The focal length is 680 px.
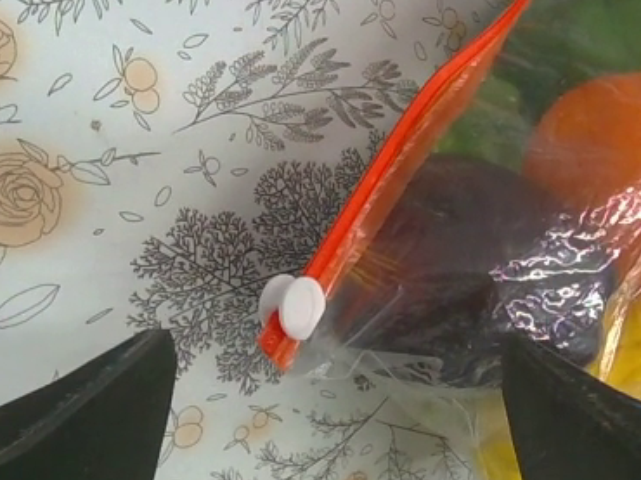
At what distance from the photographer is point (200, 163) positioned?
225 mm

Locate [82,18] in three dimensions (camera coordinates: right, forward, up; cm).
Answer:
(-6.7, 19.5, 6.2)

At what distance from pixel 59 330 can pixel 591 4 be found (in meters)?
0.219

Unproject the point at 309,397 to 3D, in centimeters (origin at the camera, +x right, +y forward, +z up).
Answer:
(-0.4, 27.0, -6.3)

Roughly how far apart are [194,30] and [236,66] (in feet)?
0.060

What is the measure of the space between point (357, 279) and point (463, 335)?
34 mm

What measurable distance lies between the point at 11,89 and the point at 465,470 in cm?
27.6

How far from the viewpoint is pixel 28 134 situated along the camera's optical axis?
19.1 cm

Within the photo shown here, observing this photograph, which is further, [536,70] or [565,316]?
[536,70]

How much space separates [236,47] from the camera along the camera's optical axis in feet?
0.746

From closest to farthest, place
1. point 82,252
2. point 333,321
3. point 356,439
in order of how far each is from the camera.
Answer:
1. point 333,321
2. point 82,252
3. point 356,439

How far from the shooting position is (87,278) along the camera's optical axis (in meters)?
0.207

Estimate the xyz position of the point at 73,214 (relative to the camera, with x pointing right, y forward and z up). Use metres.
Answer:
(-0.072, 0.202, 0.007)

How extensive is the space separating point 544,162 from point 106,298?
143 millimetres

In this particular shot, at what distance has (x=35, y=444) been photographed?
0.085 meters

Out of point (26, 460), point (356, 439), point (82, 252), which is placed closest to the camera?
point (26, 460)

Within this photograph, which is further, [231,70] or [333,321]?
[231,70]

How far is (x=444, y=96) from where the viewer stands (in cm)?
21.8

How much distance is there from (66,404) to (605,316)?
0.159m

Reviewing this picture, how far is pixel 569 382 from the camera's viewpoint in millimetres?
110

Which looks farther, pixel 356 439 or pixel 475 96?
pixel 356 439

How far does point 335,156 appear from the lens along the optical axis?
26.0cm

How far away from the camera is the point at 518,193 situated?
0.200 meters
